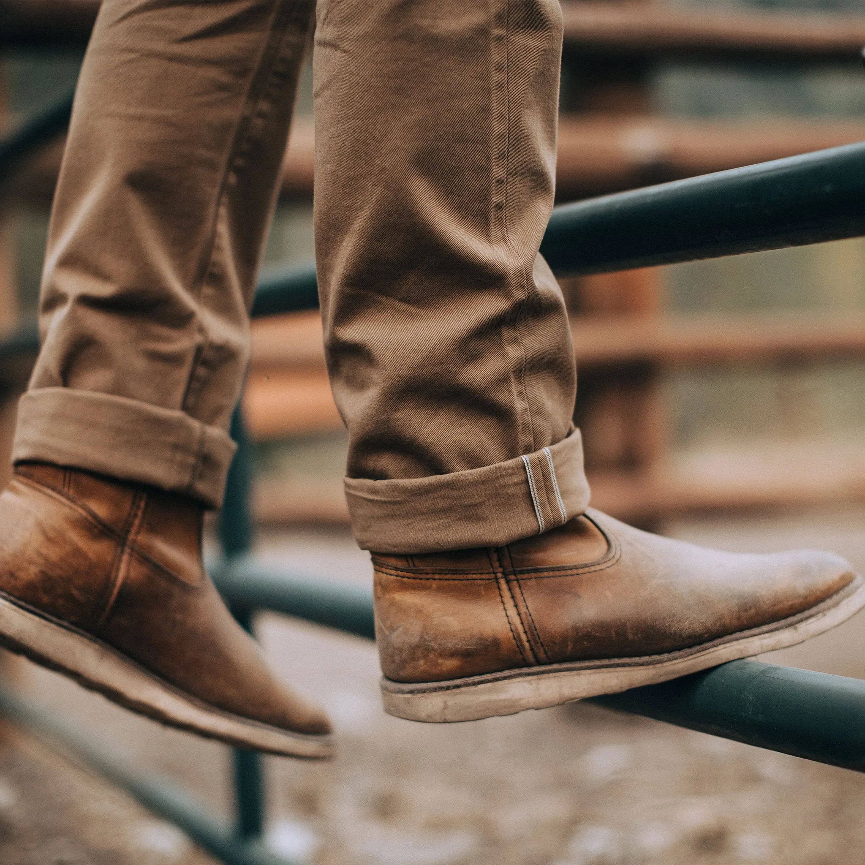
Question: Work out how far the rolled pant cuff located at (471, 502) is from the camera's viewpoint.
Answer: ~842 millimeters.

